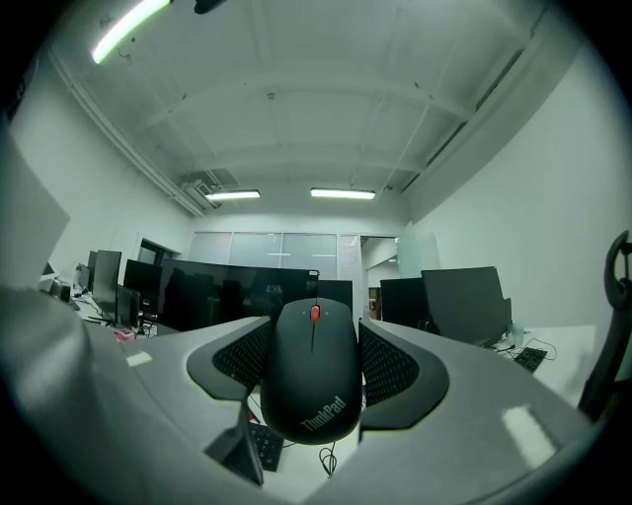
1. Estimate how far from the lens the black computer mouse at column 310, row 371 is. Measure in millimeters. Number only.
75
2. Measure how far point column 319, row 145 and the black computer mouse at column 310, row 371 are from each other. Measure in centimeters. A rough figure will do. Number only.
303
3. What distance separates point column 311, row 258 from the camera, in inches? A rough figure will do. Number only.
119
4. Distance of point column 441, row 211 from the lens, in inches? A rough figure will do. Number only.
83
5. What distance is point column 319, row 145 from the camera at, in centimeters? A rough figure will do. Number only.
241
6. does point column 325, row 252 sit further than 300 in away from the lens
no
